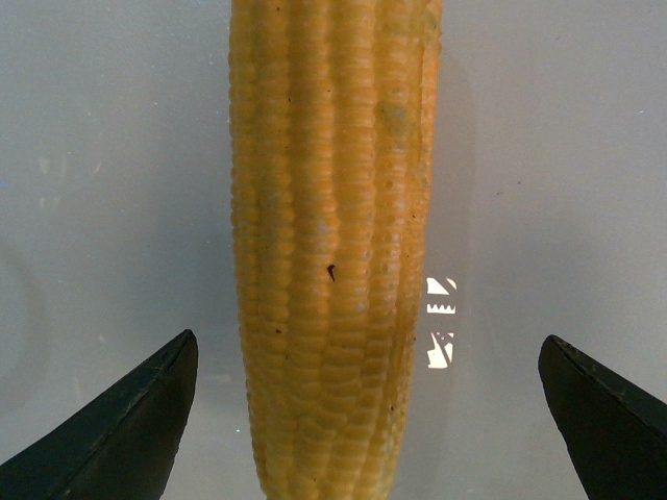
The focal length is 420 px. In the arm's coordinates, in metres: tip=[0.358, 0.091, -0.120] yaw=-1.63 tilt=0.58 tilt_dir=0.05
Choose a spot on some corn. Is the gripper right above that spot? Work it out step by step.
Corn: at (331, 89)
Spot straight below the gripper: (366, 347)
Offset right in the image ≈ -0.008 m
Offset up in the image ≈ 0.052 m
Image right, in the arm's axes = (cos(yaw), sin(yaw)) = (cos(-1.63), sin(-1.63)) = (-0.059, -0.998)
Image up, in the arm's axes = (-sin(yaw), cos(yaw)) = (0.998, -0.059)
Move = offset right * image right + offset up * image up = -0.008 * (-0.059, -0.998) + 0.052 * (0.998, -0.059) = (0.052, 0.005) m
New position = tip + move = (0.358, 0.091) + (0.052, 0.005) = (0.410, 0.096) m
Distance to move = sqrt(0.052^2 + 0.005^2) = 0.052 m
Lined up (within 0.02 m)? 0.052 >= 0.02, so no
